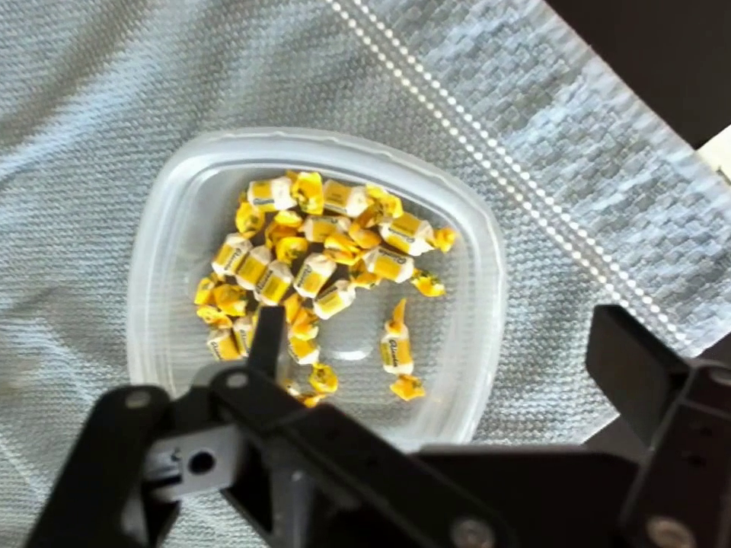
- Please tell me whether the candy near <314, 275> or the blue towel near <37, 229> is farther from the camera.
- The blue towel
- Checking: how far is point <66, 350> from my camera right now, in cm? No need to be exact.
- Roughly 34 centimeters
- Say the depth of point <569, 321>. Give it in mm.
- Roughly 279 millimeters
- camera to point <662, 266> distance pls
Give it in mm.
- Roughly 268 millimeters
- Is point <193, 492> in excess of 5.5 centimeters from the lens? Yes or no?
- Yes
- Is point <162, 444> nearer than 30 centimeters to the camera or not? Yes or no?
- Yes
